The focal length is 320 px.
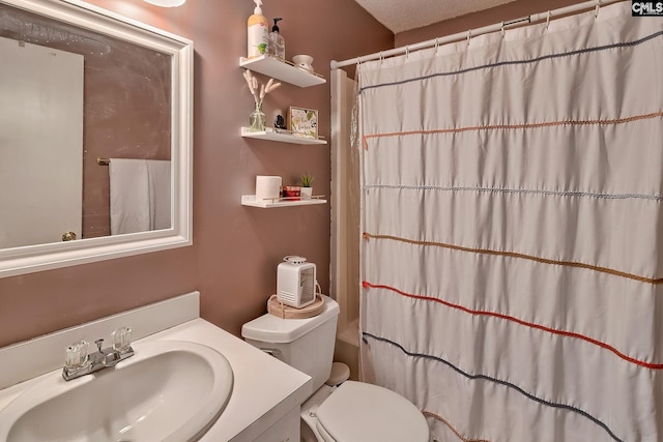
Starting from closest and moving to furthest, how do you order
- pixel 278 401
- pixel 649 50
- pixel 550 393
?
pixel 278 401 → pixel 649 50 → pixel 550 393

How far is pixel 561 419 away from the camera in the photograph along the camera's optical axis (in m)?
1.32

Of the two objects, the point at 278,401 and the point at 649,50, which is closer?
the point at 278,401

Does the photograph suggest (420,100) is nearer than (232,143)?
No

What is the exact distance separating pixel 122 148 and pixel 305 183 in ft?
2.60

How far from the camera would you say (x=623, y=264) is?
117 cm

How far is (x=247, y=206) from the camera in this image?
4.59 ft

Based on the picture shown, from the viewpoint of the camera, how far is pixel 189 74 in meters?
1.13

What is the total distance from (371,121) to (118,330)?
1.42 meters

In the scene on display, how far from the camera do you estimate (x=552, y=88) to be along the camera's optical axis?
50.0 inches

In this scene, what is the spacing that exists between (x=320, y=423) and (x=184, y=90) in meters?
1.35

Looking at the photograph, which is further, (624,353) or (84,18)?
(624,353)

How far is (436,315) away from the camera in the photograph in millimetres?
1579

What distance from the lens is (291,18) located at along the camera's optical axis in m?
1.57

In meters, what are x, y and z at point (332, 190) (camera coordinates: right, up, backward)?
(0.00, 0.18, -1.90)

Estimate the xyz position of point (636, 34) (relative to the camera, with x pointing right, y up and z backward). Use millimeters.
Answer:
(1062, 649, -1126)

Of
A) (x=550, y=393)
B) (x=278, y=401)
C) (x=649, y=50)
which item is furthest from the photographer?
(x=550, y=393)

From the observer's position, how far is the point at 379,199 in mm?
1710

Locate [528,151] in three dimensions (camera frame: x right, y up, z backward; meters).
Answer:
(0.81, 0.28, -1.33)

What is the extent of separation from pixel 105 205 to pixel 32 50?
43cm

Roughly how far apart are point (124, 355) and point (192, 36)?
108cm

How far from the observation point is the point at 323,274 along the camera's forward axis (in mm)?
1897

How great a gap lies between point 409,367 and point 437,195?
0.89m
